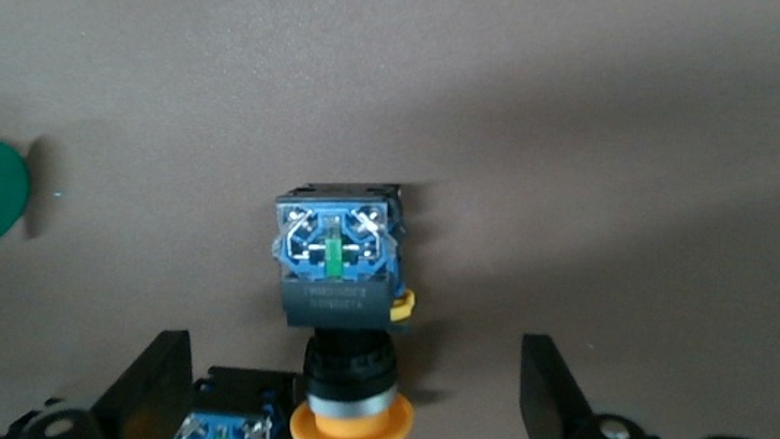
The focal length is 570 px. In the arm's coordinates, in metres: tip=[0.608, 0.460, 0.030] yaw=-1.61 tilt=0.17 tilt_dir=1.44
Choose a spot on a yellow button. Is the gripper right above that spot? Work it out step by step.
Yellow button: at (344, 337)
Spot straight below the gripper: (362, 346)
Error right in the image ≈ -0.005 m
Error up in the image ≈ 0.003 m
Image right, in the arm's axes = (cos(yaw), sin(yaw)) = (cos(-1.61), sin(-1.61)) = (-0.039, -0.999)
Image up, in the arm's axes = (-sin(yaw), cos(yaw)) = (0.999, -0.039)
Move = error right · image right + error up · image up = -0.005 · (-0.039, -0.999) + 0.003 · (0.999, -0.039) = (0.003, 0.005) m
Goal = tip + move = (0.608, 0.460) + (0.003, 0.005) = (0.611, 0.465) m
Length of the move = √(0.003² + 0.005²) = 0.006 m
Lined up (within 0.02 m)? 0.006 < 0.02, so yes
